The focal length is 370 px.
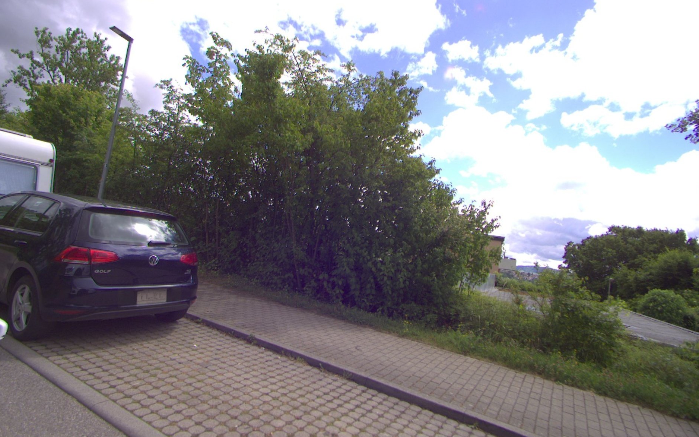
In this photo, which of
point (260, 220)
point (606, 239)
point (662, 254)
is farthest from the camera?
point (606, 239)

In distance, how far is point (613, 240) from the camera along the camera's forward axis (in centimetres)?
4449

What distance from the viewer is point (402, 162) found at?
700cm

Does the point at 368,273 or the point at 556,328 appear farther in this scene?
the point at 368,273

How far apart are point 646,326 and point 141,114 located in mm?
15842

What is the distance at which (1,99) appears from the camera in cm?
1887

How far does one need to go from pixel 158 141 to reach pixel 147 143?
12.4 inches

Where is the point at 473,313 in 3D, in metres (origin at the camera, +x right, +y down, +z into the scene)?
(2.21, 1.63, 6.49)

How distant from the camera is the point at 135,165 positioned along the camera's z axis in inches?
445

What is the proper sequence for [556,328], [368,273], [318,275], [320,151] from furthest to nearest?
[320,151] > [318,275] > [368,273] > [556,328]

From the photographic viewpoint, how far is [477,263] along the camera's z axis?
734cm

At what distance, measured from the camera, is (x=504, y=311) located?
22.8 ft

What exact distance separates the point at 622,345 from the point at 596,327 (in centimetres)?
95

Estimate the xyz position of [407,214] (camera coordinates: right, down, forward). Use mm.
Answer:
(1057, -63, 6719)

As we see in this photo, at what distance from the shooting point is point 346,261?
708 cm

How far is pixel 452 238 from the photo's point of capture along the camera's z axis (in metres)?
7.02

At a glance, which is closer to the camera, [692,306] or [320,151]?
[320,151]

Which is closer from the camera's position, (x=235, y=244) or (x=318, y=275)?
(x=318, y=275)

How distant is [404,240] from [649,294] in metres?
33.5

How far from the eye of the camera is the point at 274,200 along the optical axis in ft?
30.6

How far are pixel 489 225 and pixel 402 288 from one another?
2.33 m

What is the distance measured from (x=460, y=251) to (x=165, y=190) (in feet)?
28.0

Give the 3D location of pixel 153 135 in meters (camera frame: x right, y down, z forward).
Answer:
(-5.60, -2.28, 10.66)
